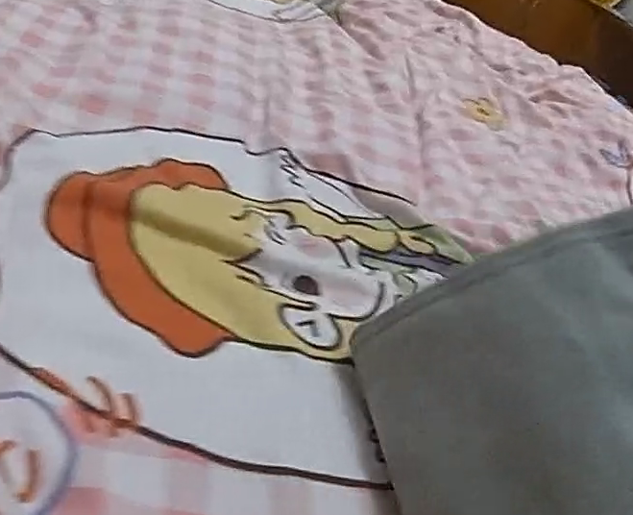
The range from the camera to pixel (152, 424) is 20.1 cm.
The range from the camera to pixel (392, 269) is 36.6 cm.
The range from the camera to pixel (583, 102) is 80.9 cm.
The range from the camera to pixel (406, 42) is 69.4 cm.
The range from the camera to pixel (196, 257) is 28.9 cm.
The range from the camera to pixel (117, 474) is 17.8 cm.
